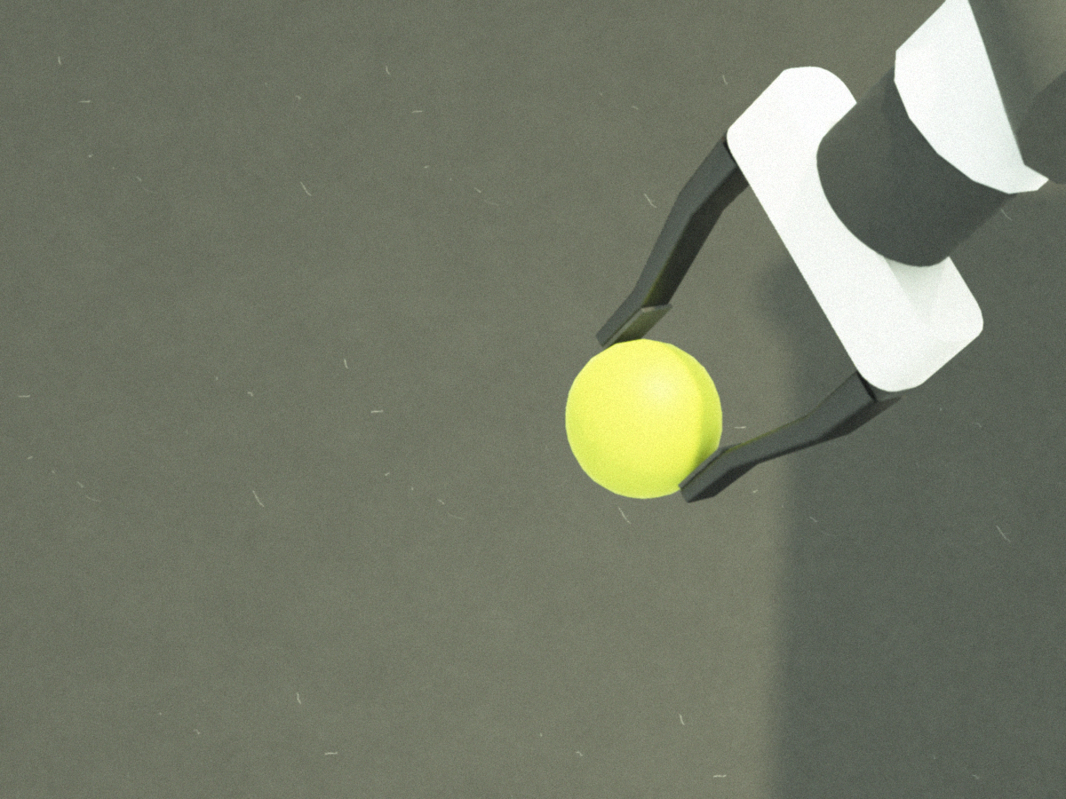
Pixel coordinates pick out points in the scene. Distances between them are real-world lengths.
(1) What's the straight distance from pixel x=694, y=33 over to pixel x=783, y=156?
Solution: About 1.48 meters
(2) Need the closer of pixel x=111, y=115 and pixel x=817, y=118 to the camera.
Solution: Pixel x=817, y=118
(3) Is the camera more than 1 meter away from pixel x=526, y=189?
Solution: Yes
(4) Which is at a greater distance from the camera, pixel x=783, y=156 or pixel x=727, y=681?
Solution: Pixel x=727, y=681
